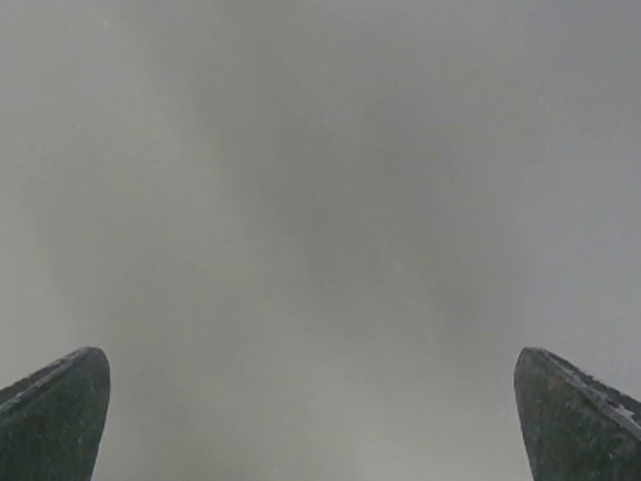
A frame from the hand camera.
### How far into the scene is the spot at pixel (540, 241), counting from the camera, in cm? Leave out the unit.
24.0

### The spot at pixel (347, 7) and the spot at pixel (600, 386): distance, in cm? Leave out the unit.
17.6

### Which object, the spot at pixel (600, 386) or the spot at pixel (347, 7), has more distance to the camera?
spot at pixel (347, 7)

